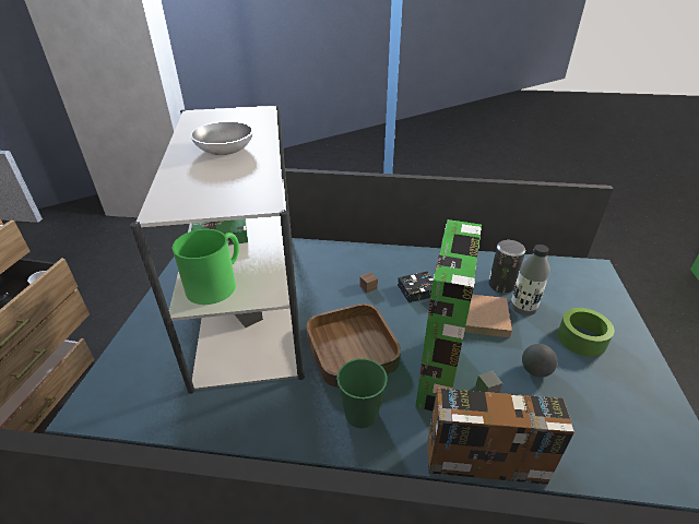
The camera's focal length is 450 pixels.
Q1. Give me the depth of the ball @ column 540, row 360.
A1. 0.888 m

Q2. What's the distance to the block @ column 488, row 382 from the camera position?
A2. 0.875 m

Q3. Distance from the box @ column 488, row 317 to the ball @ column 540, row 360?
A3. 0.171 m

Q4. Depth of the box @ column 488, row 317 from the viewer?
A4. 1.034 m

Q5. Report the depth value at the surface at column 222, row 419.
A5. 0.849 m

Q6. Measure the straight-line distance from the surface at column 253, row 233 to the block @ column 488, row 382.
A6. 0.576 m

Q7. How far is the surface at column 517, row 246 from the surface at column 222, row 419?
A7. 0.760 m

